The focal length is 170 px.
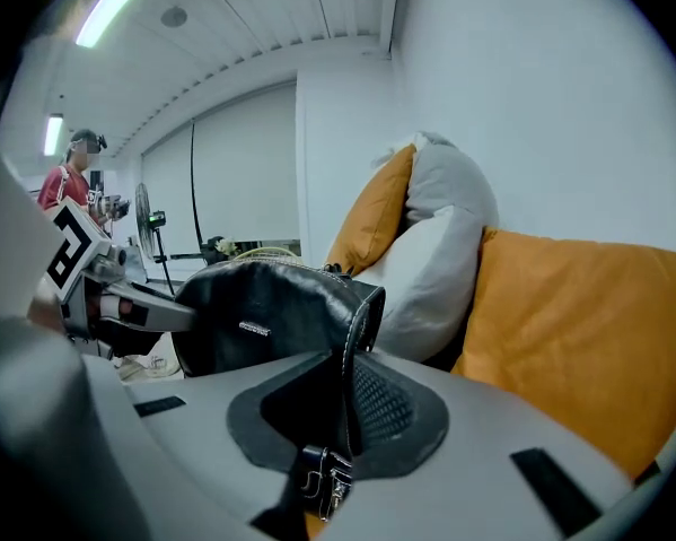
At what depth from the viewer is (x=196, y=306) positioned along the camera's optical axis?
0.151 meters

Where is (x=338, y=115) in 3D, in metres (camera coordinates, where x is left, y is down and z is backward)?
(0.009, -1.425, -1.244)

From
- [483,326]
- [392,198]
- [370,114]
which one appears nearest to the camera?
[483,326]

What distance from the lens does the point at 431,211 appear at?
0.816 ft

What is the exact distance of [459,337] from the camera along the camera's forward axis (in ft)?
0.868

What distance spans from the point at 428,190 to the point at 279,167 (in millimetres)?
1867

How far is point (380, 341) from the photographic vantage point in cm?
30.1

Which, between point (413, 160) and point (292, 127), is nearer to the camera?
point (413, 160)

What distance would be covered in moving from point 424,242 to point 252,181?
210.7 centimetres

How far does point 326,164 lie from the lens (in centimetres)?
141.1

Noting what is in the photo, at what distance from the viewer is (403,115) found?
112.3cm

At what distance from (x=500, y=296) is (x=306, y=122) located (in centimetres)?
191.3

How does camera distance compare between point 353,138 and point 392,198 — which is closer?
point 392,198

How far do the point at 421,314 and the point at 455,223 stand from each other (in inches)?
5.73

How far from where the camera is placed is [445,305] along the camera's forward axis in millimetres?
227

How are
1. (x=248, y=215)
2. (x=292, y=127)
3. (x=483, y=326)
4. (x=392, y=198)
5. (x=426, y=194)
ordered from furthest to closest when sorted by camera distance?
(x=248, y=215) > (x=292, y=127) > (x=392, y=198) > (x=426, y=194) > (x=483, y=326)

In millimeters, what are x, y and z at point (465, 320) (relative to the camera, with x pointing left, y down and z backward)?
(-214, 85, -241)

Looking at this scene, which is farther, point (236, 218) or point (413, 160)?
point (236, 218)

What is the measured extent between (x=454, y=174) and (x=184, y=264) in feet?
11.103

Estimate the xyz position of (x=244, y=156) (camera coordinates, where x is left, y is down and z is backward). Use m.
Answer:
(1.108, -1.331, -1.635)

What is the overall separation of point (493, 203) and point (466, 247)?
14.4 cm

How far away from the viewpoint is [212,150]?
1.652 m

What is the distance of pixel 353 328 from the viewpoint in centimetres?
10.3
